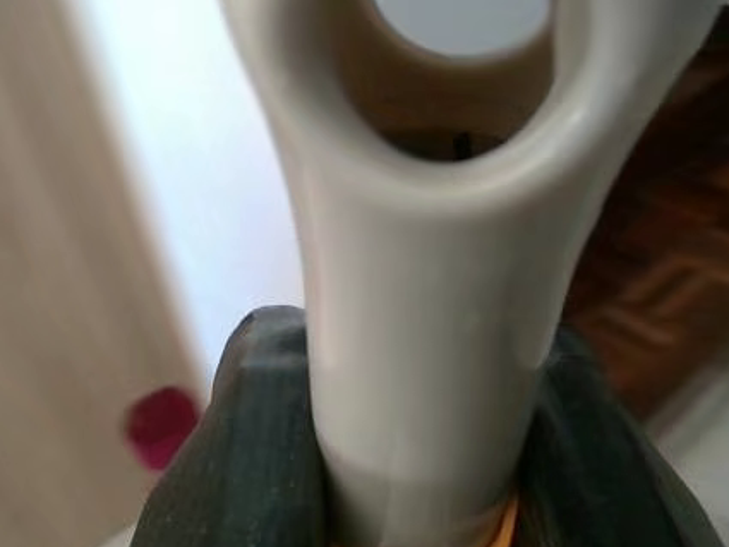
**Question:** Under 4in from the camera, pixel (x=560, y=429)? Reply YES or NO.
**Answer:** YES

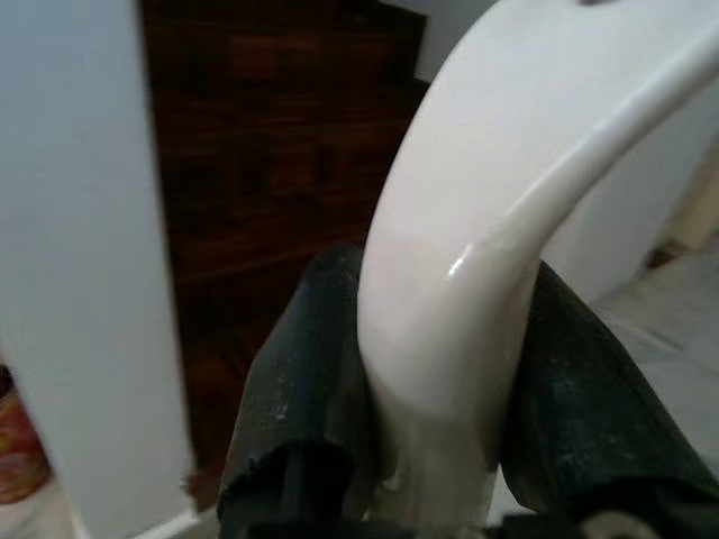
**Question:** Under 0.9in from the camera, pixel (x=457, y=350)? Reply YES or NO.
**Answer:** NO

